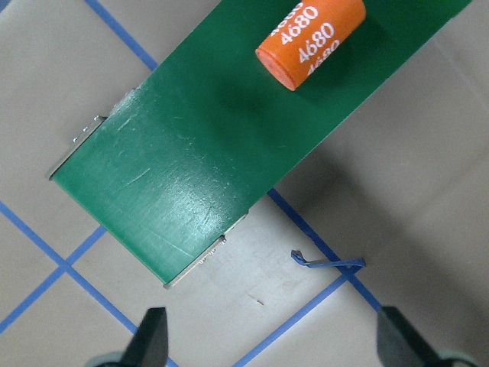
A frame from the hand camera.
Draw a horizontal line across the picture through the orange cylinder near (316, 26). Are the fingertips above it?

no

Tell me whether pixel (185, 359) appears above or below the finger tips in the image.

below

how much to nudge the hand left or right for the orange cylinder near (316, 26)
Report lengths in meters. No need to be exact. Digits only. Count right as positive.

+0.04

